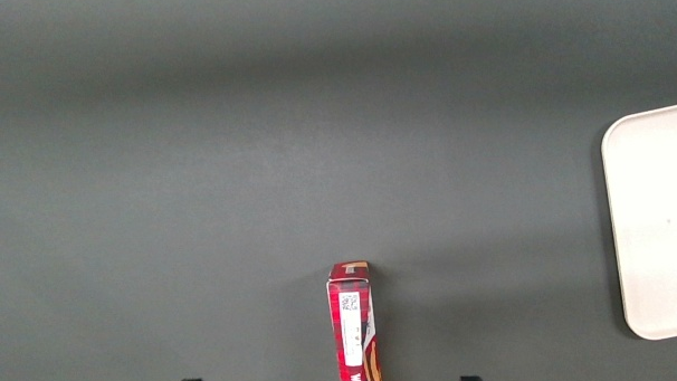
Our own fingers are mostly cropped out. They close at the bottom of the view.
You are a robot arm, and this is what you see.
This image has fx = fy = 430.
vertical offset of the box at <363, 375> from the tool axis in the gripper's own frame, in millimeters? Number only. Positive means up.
-118
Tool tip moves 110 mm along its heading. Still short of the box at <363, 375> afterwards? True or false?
True.
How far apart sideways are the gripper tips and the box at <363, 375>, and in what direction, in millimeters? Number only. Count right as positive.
16
